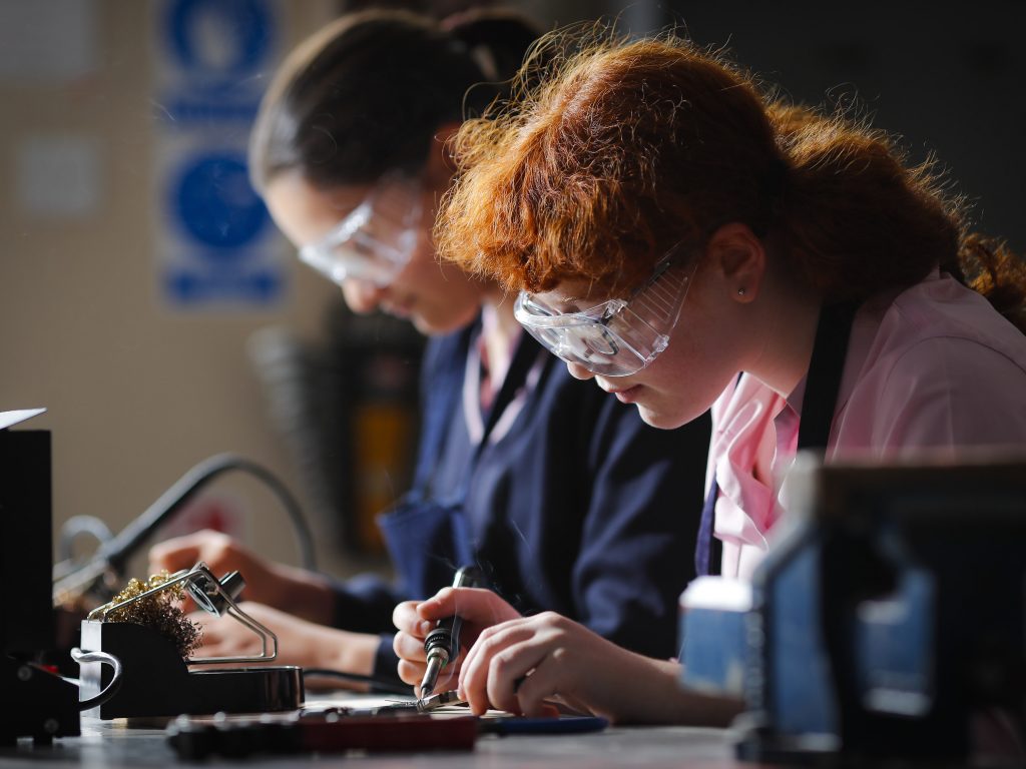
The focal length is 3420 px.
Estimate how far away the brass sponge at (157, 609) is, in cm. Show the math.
Endpoints: (113, 596), (200, 636)
Actual span ~ 6.5 cm
Span in pixels = sqrt((200 - 113)**2 + (636 - 596)**2) = 96 px
Distance = focal length * actual span / span in pixels = 3420 * 6.5 / 96 = 231.6 cm
